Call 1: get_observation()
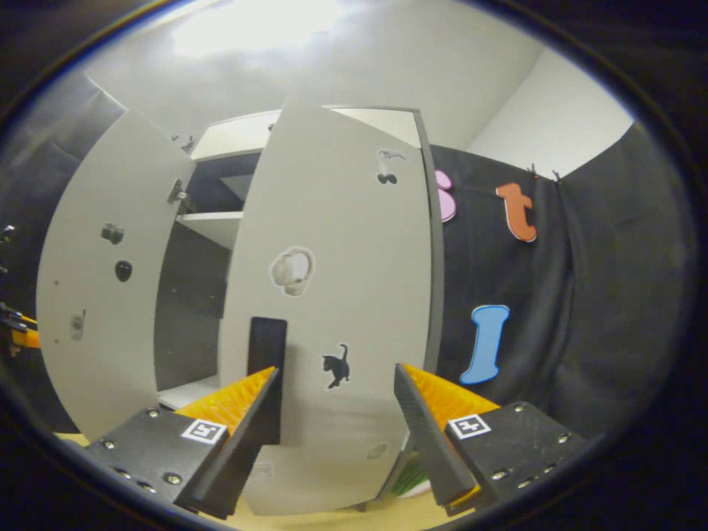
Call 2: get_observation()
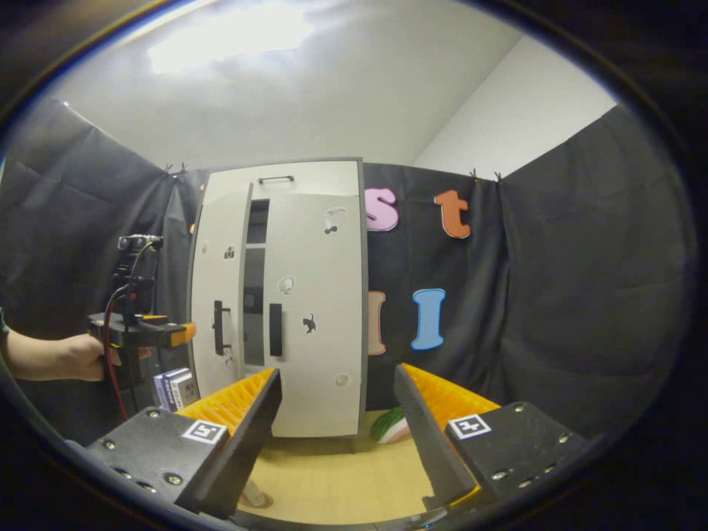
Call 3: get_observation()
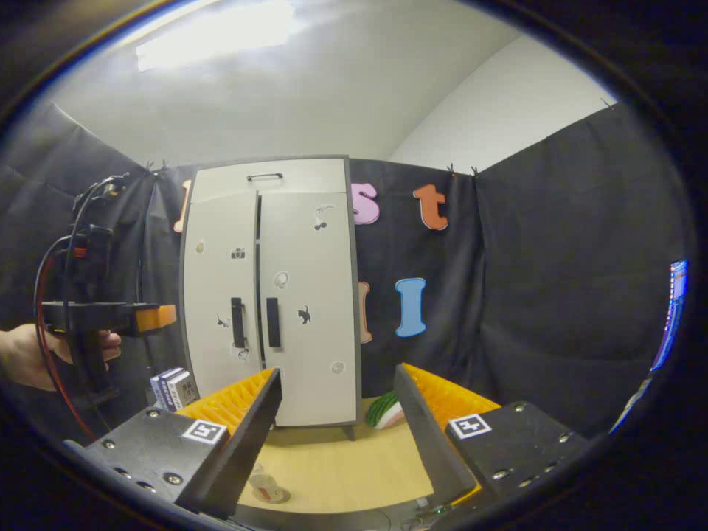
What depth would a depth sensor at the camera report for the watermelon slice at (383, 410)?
Approximately 72.0 cm

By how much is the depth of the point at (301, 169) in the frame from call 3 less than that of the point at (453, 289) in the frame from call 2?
35.2 cm

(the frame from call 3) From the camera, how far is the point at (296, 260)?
Approximately 62.9 cm

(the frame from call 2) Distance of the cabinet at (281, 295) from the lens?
Approximately 58.8 cm

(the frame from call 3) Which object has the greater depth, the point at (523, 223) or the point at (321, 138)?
The point at (321, 138)

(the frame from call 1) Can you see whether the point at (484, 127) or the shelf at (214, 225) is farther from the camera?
The point at (484, 127)

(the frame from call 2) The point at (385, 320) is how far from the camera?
Approximately 98.2 cm

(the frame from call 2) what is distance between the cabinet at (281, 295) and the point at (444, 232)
Approximately 82.8 cm

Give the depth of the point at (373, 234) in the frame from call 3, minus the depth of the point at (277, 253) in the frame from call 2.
46.9 cm

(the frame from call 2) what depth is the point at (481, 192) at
Approximately 112.4 cm

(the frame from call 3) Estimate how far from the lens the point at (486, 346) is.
Approximately 108.0 cm

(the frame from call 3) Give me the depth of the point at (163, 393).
Approximately 48.9 cm

